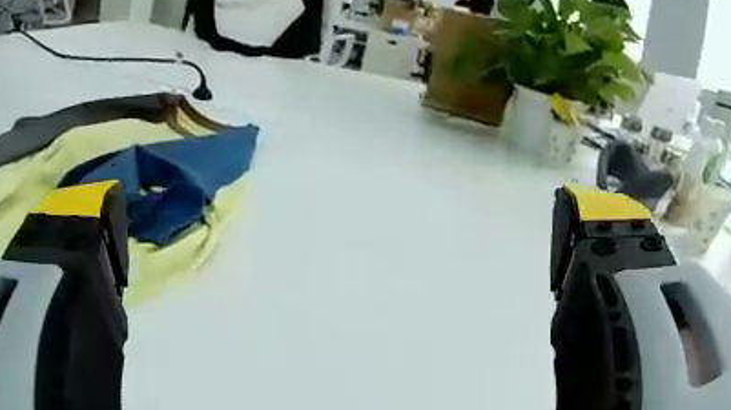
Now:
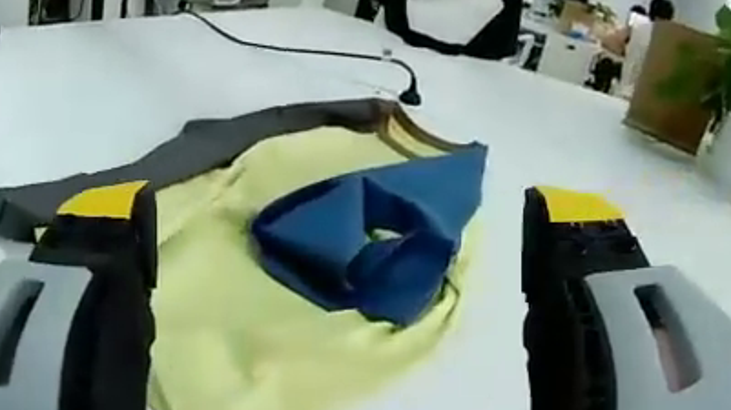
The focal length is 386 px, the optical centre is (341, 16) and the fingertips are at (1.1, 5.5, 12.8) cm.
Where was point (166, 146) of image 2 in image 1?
[3, 137]
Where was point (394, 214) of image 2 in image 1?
[161, 172]
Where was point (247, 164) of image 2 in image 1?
[59, 146]
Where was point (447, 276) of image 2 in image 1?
[202, 216]
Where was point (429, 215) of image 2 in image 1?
[187, 172]
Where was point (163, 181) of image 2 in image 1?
[0, 160]
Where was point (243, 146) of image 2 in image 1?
[57, 134]
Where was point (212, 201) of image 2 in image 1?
[34, 172]
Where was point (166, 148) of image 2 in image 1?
[3, 139]
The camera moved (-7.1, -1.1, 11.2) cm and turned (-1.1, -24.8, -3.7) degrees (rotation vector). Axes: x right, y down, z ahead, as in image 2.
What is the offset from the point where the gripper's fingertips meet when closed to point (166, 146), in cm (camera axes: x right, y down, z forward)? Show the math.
Same point in image 1: (3, 137)
Lens distortion: too large to triangulate
Estimated depth ≈ 31.3 cm
Right of the camera ≈ -16.0 cm
Down from the camera ≈ 11.9 cm
Offset = (right, down, depth) − fingertips = (-16.0, 11.9, 31.3) − (1.1, 5.5, 12.8) = (-17.1, 6.4, 18.5) cm
Is that point where the fingertips would close? no
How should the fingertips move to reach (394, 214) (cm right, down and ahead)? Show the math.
Same point in image 1: (161, 172)
Lens distortion: large, but it mostly cancels out here
Corrected for the turn = (161, 172) rotated by (1.1, 24.8, 3.7) degrees = (332, 143)
Disparity in y = 143 − 214 = -71 px
Pixels from centre = 143 − 16 = 127 px
Depth = (focal length × move down − pixels from centre × move ahead) / disparity = (386 × (-1.1) − 127 × 11.2) / (-71) = (-424.6 − 1422.4) / (-71) = -1847 / (-71) = 26.0 cm
Right of the camera ≈ 4.0 cm
Down from the camera ≈ 14.9 cm
Offset = (right, down, depth) − fingertips = (4.0, 14.9, 26.0) − (1.1, 5.5, 12.8) = (2.9, 9.4, 13.2) cm
Is that point where the fingertips would close? no
